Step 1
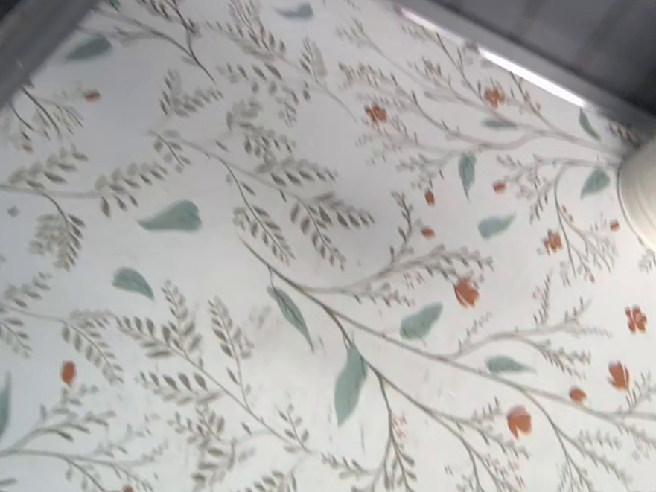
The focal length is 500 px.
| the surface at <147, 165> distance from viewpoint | 0.305 meters |
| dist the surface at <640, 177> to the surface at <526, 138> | 0.081 meters |
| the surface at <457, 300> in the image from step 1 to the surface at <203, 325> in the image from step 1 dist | 0.145 meters |
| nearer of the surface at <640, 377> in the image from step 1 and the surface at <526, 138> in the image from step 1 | the surface at <640, 377> in the image from step 1 |
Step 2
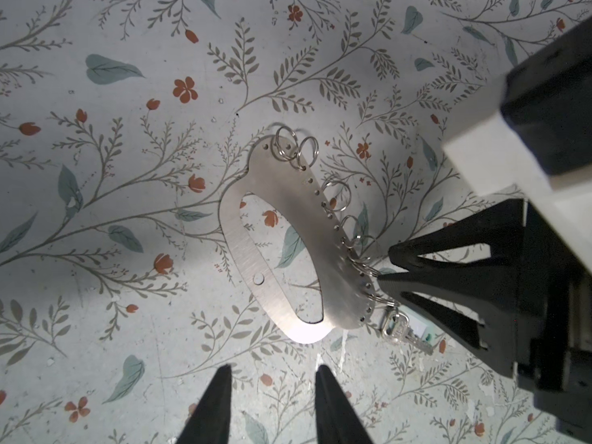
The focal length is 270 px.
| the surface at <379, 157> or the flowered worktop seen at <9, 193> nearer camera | the flowered worktop seen at <9, 193> |
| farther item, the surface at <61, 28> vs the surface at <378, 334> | the surface at <378, 334> |
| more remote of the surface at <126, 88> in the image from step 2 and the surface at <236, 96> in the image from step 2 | the surface at <236, 96> in the image from step 2 |
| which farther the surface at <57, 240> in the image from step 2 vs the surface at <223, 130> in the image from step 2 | the surface at <223, 130> in the image from step 2 |
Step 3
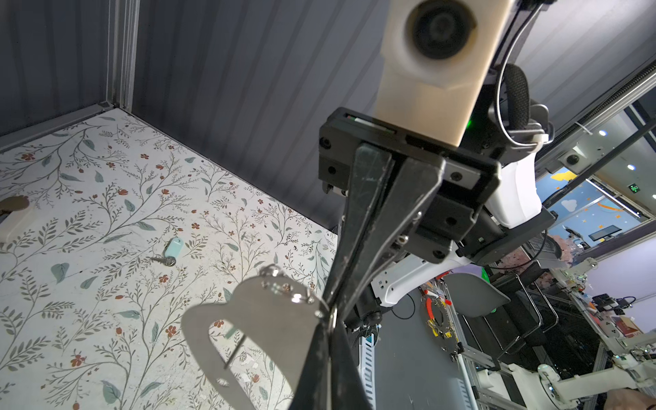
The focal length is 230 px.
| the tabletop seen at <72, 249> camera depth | 0.378 meters |
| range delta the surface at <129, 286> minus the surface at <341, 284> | 0.294 meters |
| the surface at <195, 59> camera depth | 0.570 meters |
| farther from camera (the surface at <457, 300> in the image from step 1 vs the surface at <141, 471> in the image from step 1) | the surface at <457, 300> in the image from step 1 |
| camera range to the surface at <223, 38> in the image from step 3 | 0.538 meters |
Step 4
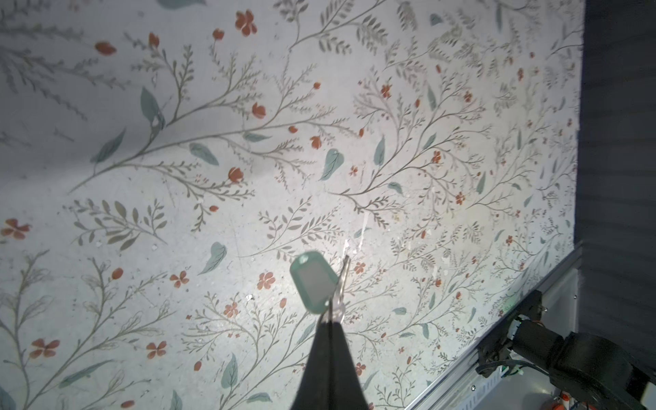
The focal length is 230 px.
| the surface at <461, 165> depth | 0.318 meters |
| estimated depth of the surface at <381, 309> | 0.287 meters |
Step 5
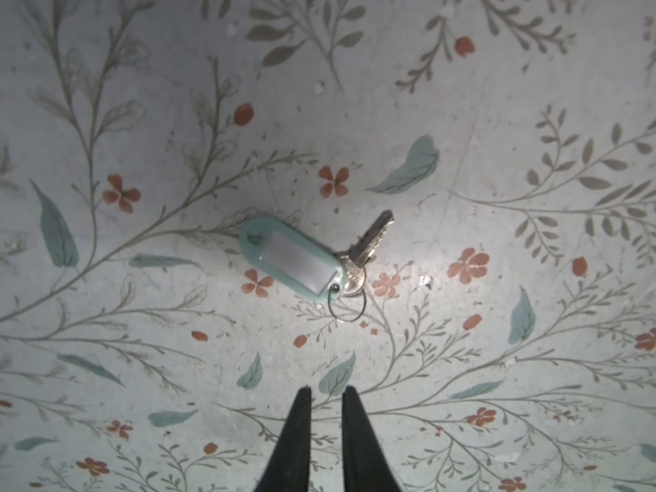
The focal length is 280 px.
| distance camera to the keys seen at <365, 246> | 0.115 meters |
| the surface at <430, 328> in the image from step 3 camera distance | 0.772 meters |
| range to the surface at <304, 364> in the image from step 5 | 0.143 meters |
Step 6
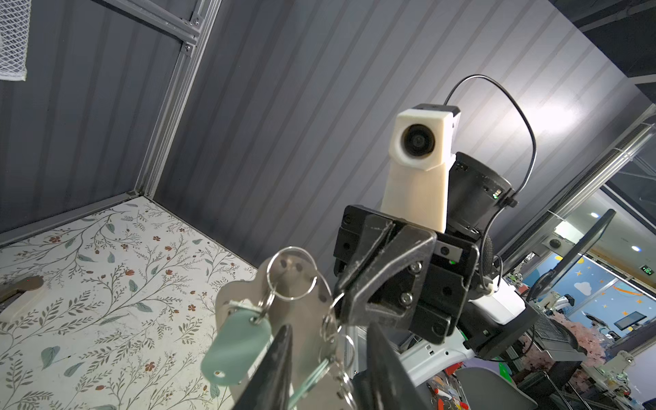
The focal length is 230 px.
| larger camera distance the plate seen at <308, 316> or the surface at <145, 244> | the surface at <145, 244> |
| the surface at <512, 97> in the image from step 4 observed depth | 0.350 meters |
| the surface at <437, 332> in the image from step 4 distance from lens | 0.344 meters |
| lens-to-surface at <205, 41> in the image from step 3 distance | 0.545 meters |
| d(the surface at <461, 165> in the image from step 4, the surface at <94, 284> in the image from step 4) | 0.394 meters |
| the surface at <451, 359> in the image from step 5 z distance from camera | 0.142 meters |
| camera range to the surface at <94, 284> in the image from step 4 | 0.159 meters |
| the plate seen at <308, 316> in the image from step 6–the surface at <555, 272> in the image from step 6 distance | 0.648 meters |
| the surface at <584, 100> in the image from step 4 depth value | 0.481 meters |
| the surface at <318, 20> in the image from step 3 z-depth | 0.501 meters |
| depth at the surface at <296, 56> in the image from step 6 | 0.579 meters |
